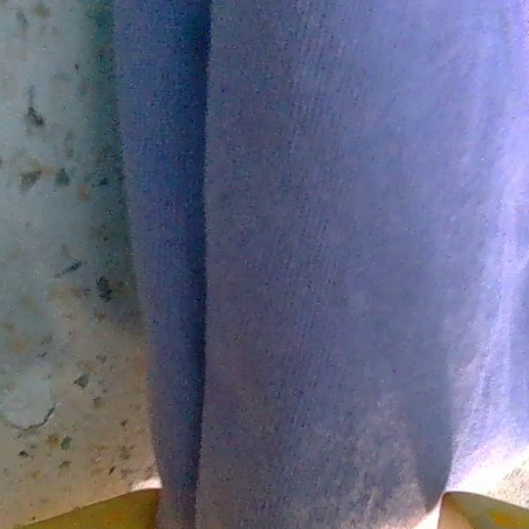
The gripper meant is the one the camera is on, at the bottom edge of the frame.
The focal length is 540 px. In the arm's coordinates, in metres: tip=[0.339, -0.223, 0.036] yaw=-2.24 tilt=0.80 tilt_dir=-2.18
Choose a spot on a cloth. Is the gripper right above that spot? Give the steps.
Cloth: pixel (326, 339)
Going straight down, the gripper lands at: (305, 520)
Gap right in the picture ≈ 0.003 m
Gap up in the picture ≈ 0.035 m
Picture right, in the arm's axes = (cos(yaw), sin(yaw)) = (cos(-2.24), sin(-2.24)) = (-0.620, -0.784)
Picture up, in the arm's axes = (-sin(yaw), cos(yaw)) = (0.784, -0.620)
Move = gap right * picture right + gap up * picture up = 0.003 * (-0.620, -0.784) + 0.035 * (0.784, -0.620) = (0.026, -0.024) m
Goal = tip + move = (0.339, -0.223) + (0.026, -0.024) = (0.365, -0.247) m
Distance to move = sqrt(0.026^2 + (-0.024)^2) = 0.035 m
Lined up (within 0.02 m)? 0.035 >= 0.02, so no
